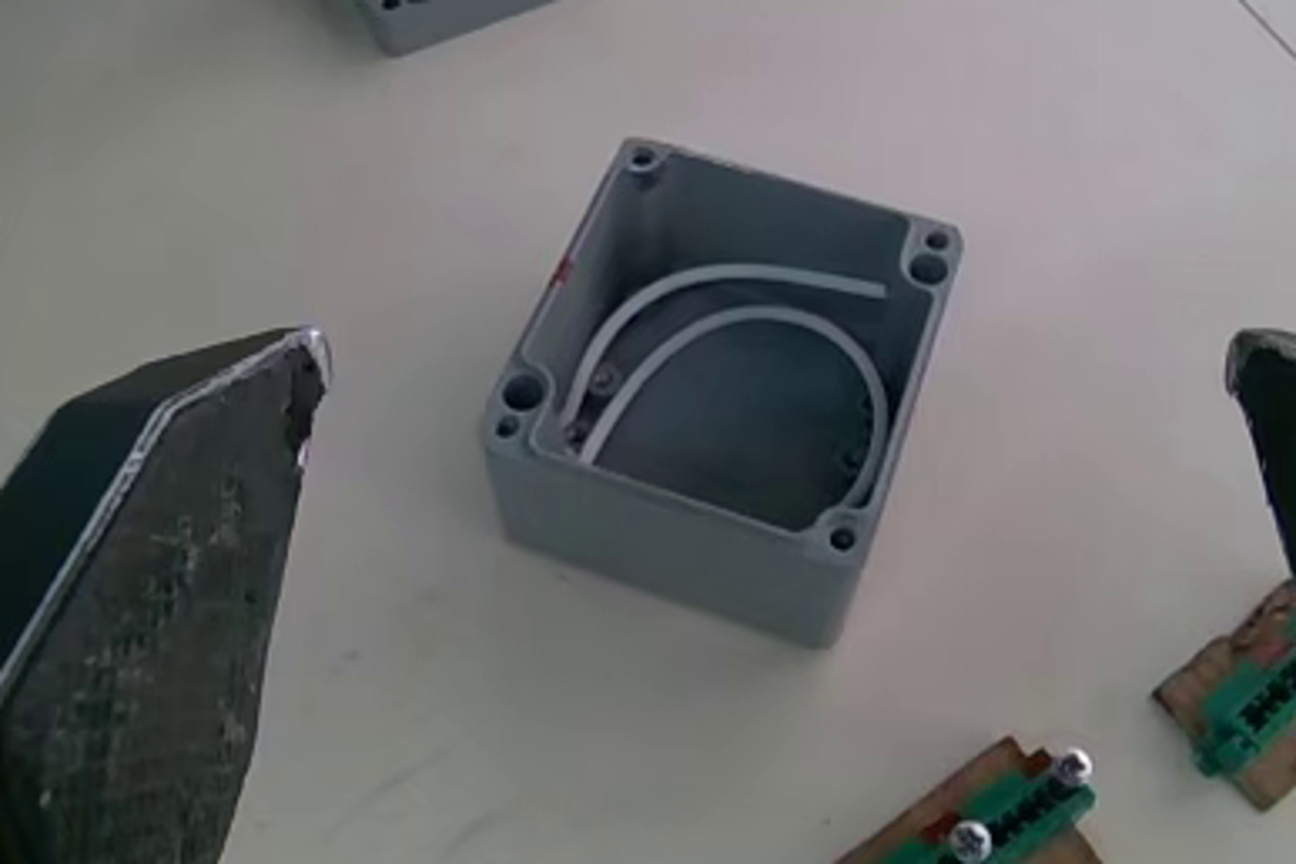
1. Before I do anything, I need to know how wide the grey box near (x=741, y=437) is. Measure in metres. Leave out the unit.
0.070
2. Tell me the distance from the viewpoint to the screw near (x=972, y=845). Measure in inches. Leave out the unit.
8.5
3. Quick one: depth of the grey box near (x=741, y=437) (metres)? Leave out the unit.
0.269
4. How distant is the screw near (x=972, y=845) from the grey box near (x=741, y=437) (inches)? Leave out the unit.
3.5
